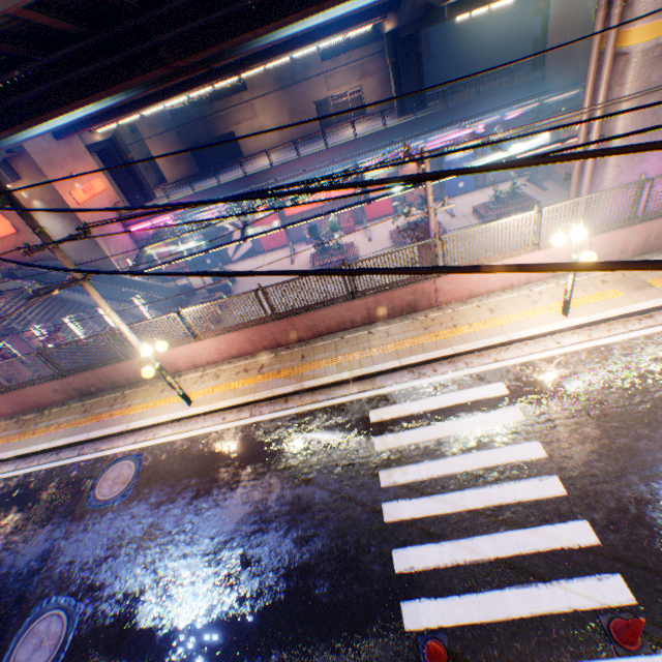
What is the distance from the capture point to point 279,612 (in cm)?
554

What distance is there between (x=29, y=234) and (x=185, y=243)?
11.7m

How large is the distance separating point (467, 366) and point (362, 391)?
270 centimetres

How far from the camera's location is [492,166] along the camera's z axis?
1752 mm

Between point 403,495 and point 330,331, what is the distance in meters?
5.29

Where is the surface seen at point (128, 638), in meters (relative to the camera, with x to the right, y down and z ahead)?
(-3.59, 5.47, 5.88)

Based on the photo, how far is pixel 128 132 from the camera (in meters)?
46.8

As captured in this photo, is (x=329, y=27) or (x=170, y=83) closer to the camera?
(x=170, y=83)

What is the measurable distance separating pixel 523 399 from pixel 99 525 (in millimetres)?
10164

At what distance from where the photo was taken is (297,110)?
43.2 meters

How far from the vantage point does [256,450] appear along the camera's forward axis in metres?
8.19

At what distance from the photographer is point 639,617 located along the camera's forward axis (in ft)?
12.6

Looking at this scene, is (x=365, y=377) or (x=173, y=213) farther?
(x=173, y=213)

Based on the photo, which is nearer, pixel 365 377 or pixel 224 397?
pixel 365 377

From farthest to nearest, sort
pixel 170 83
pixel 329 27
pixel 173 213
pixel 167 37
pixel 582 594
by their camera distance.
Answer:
pixel 173 213, pixel 329 27, pixel 170 83, pixel 167 37, pixel 582 594

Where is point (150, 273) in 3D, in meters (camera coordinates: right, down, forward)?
(-1.51, -0.48, 2.77)

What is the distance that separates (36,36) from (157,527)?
45.7 feet

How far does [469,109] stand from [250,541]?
32.2 metres

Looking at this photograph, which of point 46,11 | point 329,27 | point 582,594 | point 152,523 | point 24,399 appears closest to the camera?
point 582,594

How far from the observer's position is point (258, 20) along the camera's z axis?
10148mm

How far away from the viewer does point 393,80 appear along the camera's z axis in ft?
108

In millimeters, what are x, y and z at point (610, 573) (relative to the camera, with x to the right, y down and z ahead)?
(4038, 3501, 4777)

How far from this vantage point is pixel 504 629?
183 inches
